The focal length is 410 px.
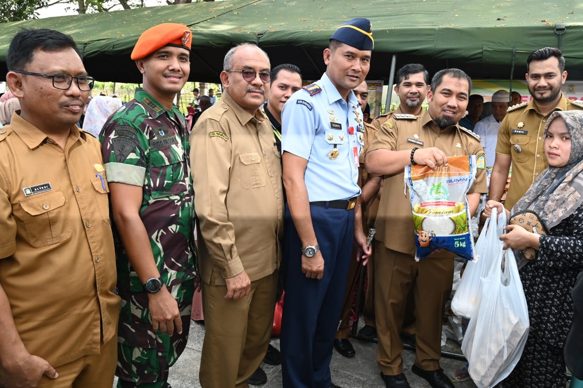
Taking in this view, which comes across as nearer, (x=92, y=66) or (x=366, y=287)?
(x=366, y=287)

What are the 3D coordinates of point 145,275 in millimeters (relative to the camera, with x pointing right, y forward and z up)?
(-597, 1686, -331)

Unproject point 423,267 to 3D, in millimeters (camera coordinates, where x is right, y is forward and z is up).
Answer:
(856, 2655, -474)

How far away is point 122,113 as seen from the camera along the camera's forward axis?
1768 millimetres

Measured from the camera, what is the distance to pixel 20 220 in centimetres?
135

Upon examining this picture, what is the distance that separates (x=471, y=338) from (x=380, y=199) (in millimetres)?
1040

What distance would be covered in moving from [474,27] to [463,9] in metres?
1.12

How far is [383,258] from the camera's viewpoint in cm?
278

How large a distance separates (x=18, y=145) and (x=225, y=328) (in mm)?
1217

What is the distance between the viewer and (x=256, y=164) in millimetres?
2055

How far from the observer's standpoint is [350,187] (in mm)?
2278

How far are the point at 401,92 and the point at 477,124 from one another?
2.22 metres

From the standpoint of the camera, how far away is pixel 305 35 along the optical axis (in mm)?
4808

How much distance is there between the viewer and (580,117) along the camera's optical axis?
1.99m

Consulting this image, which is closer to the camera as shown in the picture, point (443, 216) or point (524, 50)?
point (443, 216)

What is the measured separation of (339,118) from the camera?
7.46 feet

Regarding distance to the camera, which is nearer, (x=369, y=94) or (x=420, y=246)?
(x=420, y=246)

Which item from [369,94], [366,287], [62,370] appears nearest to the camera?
[62,370]

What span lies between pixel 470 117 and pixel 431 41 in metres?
1.76

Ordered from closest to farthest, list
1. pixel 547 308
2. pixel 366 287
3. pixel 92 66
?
1. pixel 547 308
2. pixel 366 287
3. pixel 92 66

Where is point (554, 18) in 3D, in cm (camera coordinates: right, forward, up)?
(268, 415, 178)

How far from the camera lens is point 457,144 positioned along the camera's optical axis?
8.68 ft

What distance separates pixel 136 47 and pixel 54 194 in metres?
0.83
